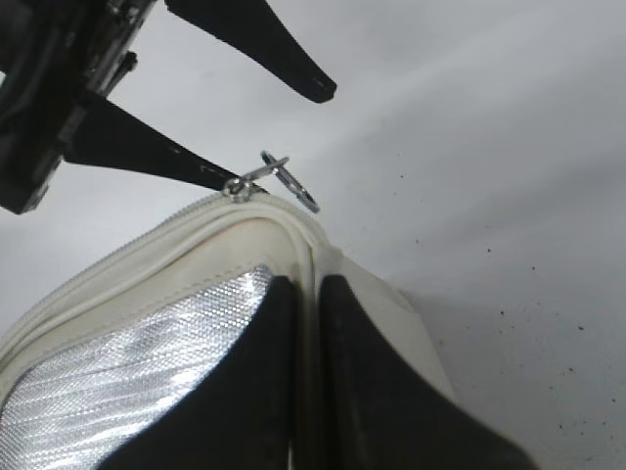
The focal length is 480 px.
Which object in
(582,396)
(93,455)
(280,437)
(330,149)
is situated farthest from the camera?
(330,149)

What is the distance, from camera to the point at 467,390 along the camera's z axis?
209 millimetres

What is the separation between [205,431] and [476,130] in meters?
0.22

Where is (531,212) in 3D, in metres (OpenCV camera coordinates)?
(0.098, -0.002, 0.219)

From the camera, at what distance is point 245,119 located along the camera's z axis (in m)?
0.32

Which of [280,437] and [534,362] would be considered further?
[534,362]

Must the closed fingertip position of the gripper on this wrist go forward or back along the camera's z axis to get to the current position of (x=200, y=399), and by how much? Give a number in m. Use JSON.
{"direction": "back", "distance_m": 0.050}

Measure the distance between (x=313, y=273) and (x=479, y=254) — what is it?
13.8 cm

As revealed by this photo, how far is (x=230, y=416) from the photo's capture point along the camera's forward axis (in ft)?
0.22

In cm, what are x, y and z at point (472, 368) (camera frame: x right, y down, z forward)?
(6.9, 6.6, 21.0)

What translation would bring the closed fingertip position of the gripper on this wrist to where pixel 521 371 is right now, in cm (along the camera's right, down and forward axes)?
(8.8, 3.9, 8.1)

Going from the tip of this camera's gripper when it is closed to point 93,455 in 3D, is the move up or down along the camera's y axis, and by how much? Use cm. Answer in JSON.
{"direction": "down", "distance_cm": 4.0}

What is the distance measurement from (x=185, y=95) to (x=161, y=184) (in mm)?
69

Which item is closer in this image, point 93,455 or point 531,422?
point 93,455

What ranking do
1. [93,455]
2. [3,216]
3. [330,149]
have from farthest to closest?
1. [3,216]
2. [330,149]
3. [93,455]

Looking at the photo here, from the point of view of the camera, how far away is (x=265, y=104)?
316mm

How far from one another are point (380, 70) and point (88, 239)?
24.5 cm

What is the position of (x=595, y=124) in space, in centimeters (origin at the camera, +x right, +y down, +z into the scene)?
(12.7, -4.2, 21.9)

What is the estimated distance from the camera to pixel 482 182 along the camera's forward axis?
0.23 metres

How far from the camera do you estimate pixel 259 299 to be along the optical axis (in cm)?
11.6

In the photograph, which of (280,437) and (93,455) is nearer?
(280,437)

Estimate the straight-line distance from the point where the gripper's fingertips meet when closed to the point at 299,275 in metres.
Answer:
0.02

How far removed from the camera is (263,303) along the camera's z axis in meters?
0.10

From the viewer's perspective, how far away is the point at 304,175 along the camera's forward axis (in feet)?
0.92

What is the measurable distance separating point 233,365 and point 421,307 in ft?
0.53

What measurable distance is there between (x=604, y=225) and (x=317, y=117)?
0.16 m

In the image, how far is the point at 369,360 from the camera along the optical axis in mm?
81
